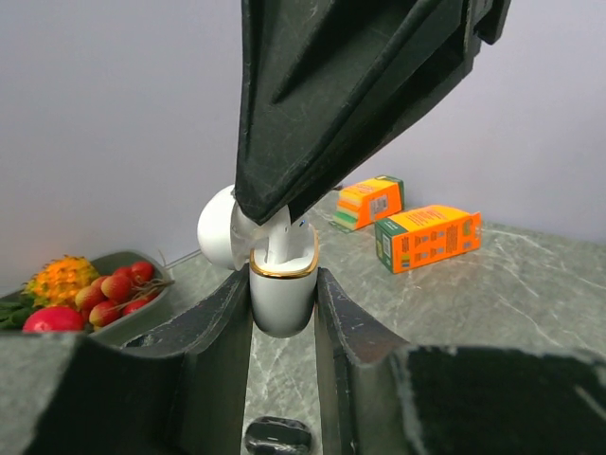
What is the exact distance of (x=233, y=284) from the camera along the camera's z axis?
0.120 m

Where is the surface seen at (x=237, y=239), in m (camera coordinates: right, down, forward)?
(-0.020, 0.003, 0.115)

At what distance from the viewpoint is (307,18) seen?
9.1 cm

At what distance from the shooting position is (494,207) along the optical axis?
73.8cm

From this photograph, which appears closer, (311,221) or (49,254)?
(49,254)

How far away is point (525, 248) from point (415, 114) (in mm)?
593

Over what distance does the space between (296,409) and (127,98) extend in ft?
1.909

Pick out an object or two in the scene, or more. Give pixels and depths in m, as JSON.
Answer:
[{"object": "small white earbud", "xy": [281, 243], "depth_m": 0.116}]

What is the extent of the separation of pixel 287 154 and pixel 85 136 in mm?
652

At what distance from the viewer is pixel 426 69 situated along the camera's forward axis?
4.43 inches

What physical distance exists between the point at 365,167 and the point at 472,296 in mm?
509

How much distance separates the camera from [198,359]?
0.221ft

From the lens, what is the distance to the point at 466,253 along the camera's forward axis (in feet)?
2.045

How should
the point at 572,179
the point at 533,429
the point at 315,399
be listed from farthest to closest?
the point at 572,179
the point at 315,399
the point at 533,429

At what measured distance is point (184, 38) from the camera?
0.686 meters

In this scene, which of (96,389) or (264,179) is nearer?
(96,389)

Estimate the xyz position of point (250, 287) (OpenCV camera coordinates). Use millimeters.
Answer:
(-17, 19, 125)

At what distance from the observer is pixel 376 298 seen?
0.555m
